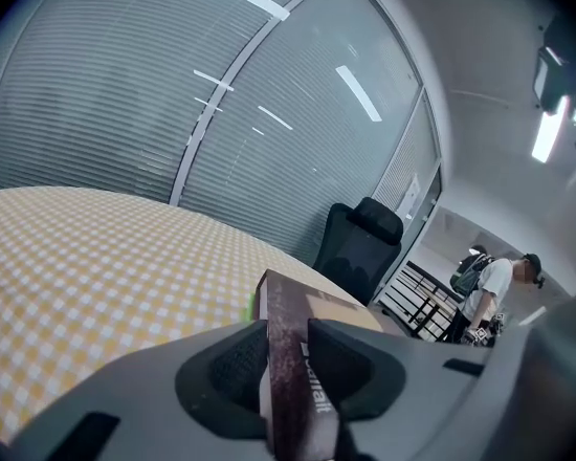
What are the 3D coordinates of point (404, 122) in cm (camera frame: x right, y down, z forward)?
(88.7, -84.5, 94.0)

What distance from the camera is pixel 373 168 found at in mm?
974

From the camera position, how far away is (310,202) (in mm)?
853

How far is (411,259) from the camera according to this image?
247.1 cm

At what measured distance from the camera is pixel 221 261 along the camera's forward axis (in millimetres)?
264

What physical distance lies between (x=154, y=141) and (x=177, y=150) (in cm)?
8.7

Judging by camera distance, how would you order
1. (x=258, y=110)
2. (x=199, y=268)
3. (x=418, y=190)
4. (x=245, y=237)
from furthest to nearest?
(x=418, y=190) > (x=258, y=110) > (x=245, y=237) > (x=199, y=268)

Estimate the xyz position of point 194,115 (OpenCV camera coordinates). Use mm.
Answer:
(-317, -405, 439)

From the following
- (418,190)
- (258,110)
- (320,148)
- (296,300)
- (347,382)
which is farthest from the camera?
(418,190)

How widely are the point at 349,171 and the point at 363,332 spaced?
38.03 inches

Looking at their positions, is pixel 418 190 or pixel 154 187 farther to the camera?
pixel 418 190

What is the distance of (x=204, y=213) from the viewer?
60.7 cm

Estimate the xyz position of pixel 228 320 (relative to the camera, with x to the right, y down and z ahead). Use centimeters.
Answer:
(-6.9, 10.3, 15.9)

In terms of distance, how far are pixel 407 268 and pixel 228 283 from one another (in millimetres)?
3190

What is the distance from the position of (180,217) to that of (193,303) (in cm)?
26.5

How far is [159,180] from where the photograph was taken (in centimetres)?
46.7

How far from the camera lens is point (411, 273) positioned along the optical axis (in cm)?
234.1

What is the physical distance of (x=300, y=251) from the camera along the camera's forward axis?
3.209 ft

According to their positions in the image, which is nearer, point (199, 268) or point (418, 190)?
point (199, 268)

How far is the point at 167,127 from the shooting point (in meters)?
0.41

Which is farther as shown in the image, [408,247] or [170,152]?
[408,247]

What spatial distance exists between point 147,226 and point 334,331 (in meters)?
0.33

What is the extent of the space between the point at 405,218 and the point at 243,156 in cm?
182.4
